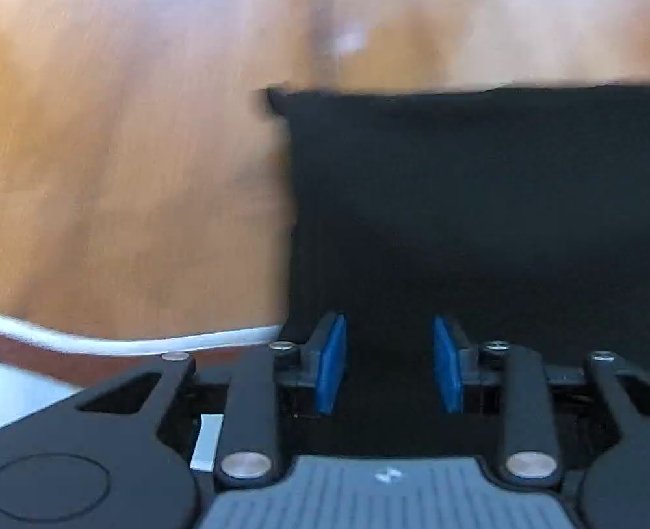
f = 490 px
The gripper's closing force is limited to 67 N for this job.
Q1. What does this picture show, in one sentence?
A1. A robot gripper with blue finger pads is held open over a piece of black material on a brown, wood-like surface.

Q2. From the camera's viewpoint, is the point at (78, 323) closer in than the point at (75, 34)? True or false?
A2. true

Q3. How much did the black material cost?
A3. Can't tell from the photo.

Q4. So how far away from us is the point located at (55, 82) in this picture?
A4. 31.7 cm

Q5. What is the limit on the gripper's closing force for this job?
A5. The closing force is limited to 67 N.

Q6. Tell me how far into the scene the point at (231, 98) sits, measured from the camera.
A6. 31.5 cm

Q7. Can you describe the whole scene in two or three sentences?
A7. A dark gripper with two blue-padded fingers and a ridged grey plate is seen along the bottom of the view. Beyond it, a plain black piece of material lies on a shiny brown surface that looks like wood. A white curved strip runs across the left side, and the background is somewhat blurry.

